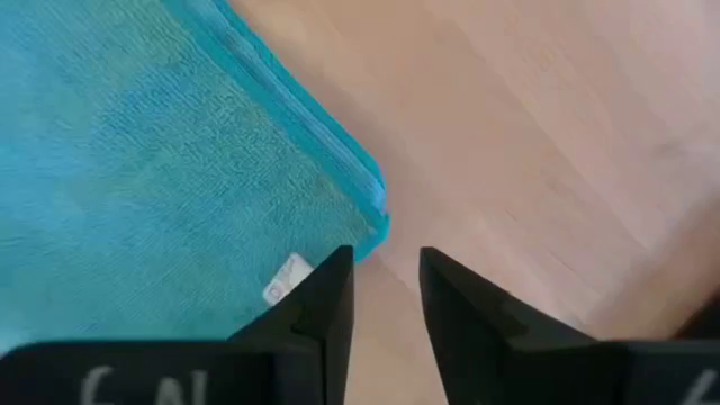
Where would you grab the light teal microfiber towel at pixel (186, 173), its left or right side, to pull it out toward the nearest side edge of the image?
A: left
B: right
A
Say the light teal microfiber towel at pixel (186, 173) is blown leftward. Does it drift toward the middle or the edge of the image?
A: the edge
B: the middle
A
